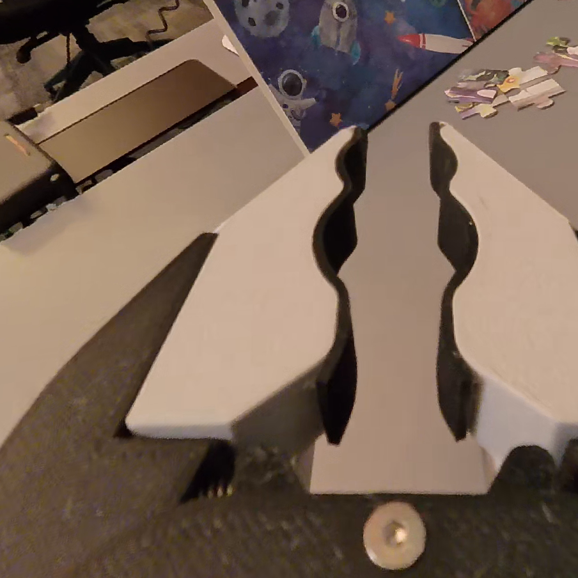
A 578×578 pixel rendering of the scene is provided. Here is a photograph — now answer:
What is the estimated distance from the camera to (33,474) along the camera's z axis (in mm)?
72

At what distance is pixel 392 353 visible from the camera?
0.711ft

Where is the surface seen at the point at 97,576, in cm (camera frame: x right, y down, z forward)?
(-1.6, 2.5, 5.9)

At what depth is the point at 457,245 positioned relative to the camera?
0.100 m

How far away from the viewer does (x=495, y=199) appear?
9.6 centimetres

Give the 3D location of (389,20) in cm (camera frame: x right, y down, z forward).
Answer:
(6.3, -16.7, 29.1)

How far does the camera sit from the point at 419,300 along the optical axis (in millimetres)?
226

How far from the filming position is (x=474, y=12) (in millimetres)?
312

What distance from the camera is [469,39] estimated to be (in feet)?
1.040

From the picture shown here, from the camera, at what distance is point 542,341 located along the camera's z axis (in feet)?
0.233

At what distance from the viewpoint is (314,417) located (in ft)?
0.250
